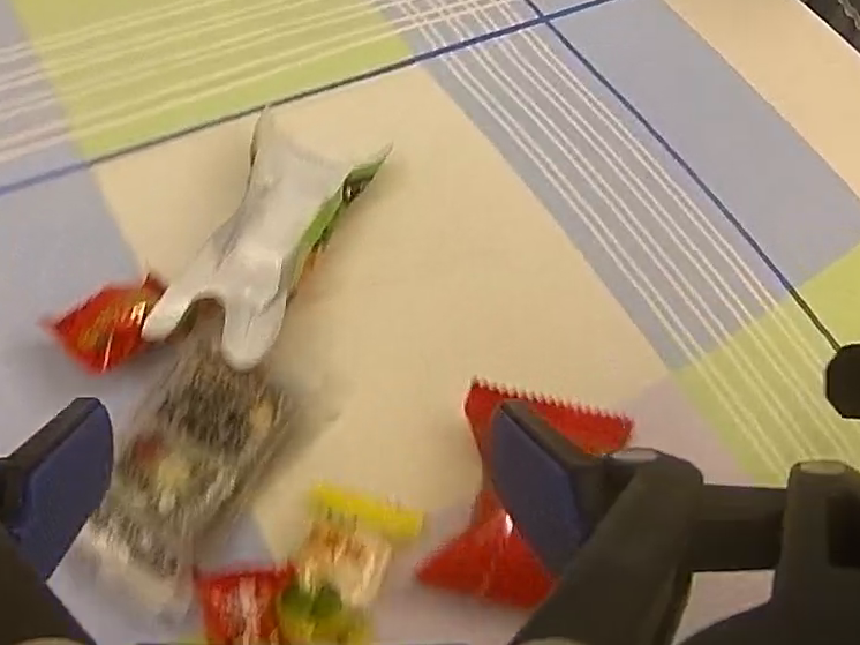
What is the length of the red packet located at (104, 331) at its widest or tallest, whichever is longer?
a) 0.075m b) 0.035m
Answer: b)
